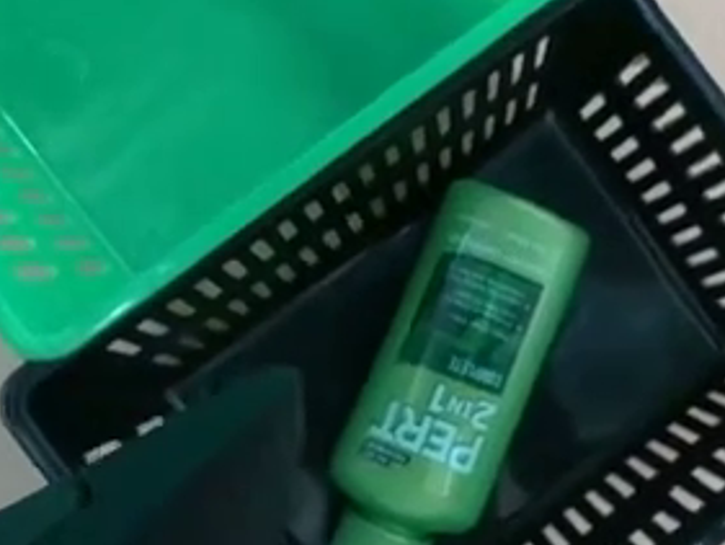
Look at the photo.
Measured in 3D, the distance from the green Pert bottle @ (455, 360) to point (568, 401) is 4.3 cm.
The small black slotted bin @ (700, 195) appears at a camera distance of 19.3 cm.
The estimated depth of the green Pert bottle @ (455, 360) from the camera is 19.5 cm.
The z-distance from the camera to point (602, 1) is 17.8 cm.
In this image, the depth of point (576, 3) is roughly 17.3 cm.
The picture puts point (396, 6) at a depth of 22.7 cm.
